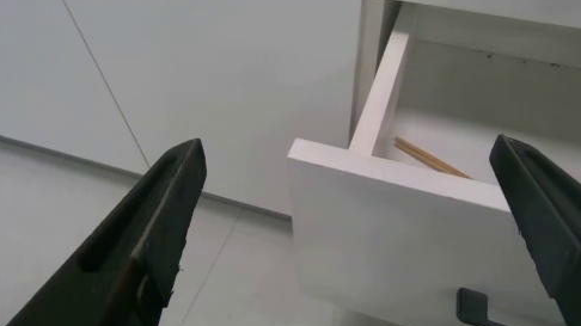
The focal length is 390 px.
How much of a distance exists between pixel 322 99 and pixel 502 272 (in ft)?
1.02

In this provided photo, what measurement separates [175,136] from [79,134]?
0.24 meters

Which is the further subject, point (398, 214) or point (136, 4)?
point (136, 4)

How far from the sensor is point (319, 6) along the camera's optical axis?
406 millimetres

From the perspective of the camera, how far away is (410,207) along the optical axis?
23.1 cm

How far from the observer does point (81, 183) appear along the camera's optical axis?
1008 mm

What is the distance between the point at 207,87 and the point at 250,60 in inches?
3.74

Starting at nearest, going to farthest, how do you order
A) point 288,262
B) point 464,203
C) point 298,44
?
point 464,203 < point 298,44 < point 288,262

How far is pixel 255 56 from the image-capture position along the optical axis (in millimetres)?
486

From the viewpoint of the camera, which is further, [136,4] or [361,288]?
[136,4]

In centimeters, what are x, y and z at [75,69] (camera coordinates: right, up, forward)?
(-33.3, 14.5, 63.1)

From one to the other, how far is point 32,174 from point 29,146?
9.3 cm

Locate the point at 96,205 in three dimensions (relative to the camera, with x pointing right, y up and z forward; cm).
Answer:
(-46.4, -10.4, 96.6)

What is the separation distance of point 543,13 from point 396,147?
0.704ft

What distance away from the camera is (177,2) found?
467 mm

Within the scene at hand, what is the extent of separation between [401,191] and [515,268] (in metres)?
0.10

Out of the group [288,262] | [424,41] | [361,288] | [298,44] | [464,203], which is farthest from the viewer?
[288,262]

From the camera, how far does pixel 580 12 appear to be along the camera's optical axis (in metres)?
0.32

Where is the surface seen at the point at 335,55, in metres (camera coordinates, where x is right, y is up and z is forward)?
(0.052, 0.123, 0.443)

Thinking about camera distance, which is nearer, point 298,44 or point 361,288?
point 361,288

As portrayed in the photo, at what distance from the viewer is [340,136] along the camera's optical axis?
53.4 centimetres

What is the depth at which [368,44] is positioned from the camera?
1.383 feet

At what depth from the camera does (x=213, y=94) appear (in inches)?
22.24
